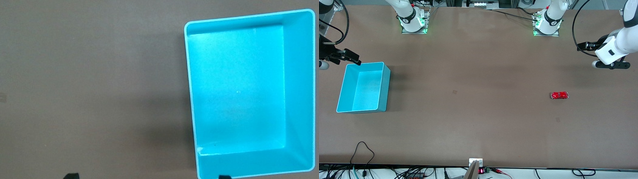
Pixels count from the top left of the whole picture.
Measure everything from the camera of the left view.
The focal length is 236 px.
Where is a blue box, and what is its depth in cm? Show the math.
Pixel: (299, 88)
Edges: (190, 101), (315, 90)
Size in pixels = √((315 − 190)² + (101 − 90)²) = 125 px
Real size ≈ 25.3 cm
Depth = focal length × real size / size in pixels = 236 × 25.3 / 125 = 47.8 cm
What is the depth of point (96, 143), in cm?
57.5
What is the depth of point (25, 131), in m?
0.57
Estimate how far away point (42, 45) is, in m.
0.54
